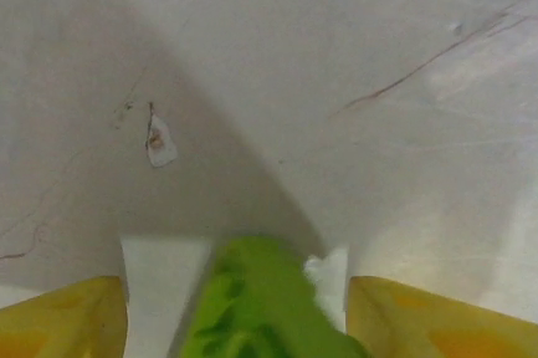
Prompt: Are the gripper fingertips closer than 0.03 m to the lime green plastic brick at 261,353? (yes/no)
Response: yes

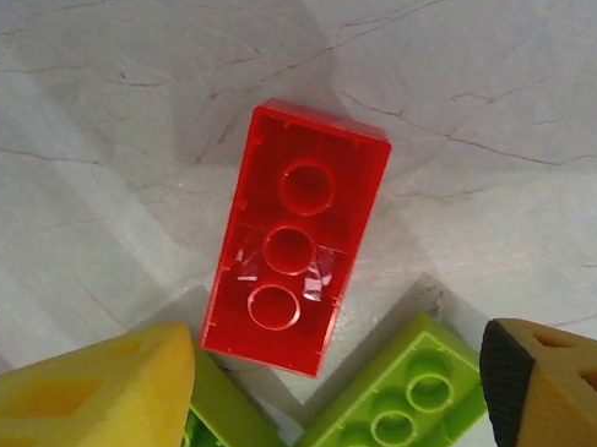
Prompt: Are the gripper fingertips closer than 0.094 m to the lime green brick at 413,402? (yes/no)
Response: yes

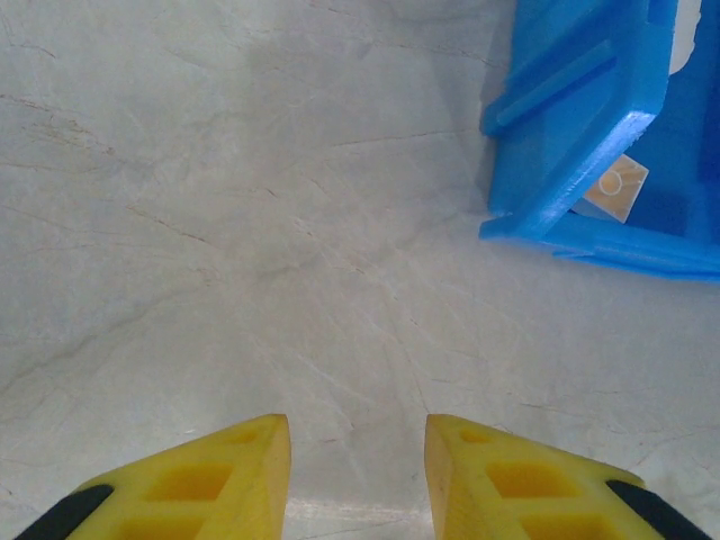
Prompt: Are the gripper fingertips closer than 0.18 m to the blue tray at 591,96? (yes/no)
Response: yes

